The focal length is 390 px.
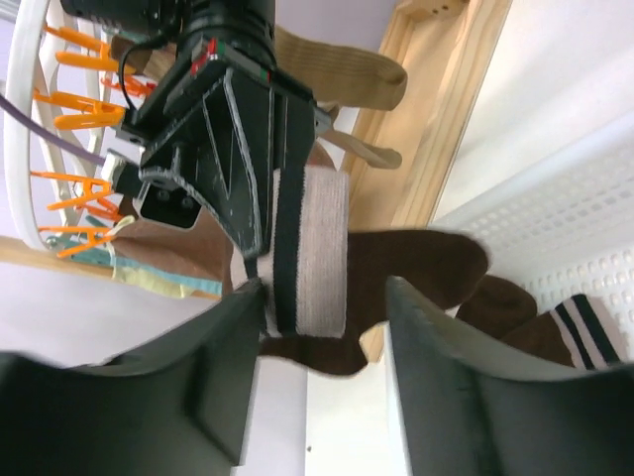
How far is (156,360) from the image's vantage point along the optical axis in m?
0.07

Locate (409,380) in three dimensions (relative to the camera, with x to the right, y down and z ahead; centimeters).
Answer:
(2.5, 4.1, 11.2)

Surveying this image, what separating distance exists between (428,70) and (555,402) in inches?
26.26

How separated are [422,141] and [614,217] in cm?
26.0

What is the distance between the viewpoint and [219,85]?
17.0 cm

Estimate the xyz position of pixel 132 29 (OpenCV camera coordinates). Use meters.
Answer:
(-0.113, -0.125, 0.228)

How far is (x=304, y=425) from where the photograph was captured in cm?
70.9

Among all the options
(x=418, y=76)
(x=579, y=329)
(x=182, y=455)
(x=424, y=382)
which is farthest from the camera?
(x=418, y=76)

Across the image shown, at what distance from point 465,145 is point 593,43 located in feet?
0.56

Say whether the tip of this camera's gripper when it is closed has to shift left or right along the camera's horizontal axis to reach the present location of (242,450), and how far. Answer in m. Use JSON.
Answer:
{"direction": "left", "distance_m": 0.025}

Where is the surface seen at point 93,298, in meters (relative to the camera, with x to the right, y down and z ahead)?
(-0.370, 0.098, 0.621)

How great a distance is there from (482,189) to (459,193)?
1.49 inches

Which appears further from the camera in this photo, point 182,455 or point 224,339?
point 224,339

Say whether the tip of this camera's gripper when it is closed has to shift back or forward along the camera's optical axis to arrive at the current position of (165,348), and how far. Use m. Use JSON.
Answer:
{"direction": "back", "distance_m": 0.067}

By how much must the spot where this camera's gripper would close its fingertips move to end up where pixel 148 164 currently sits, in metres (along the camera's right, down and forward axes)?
(-0.100, -0.061, 0.069)

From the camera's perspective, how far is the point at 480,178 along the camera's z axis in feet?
1.57

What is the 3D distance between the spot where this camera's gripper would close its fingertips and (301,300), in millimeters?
10

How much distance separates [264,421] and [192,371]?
678 mm

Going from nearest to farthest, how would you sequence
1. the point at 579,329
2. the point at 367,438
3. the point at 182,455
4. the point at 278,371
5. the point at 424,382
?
the point at 182,455 → the point at 424,382 → the point at 579,329 → the point at 367,438 → the point at 278,371

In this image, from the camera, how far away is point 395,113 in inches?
27.05

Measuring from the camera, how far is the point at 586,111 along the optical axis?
0.38m

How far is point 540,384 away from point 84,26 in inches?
16.55

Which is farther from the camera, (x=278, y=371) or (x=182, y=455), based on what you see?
(x=278, y=371)

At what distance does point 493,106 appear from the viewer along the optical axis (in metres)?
0.49

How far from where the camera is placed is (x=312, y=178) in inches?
6.13

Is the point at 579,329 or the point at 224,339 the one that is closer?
the point at 224,339

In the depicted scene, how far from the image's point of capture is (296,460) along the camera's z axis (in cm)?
67.7
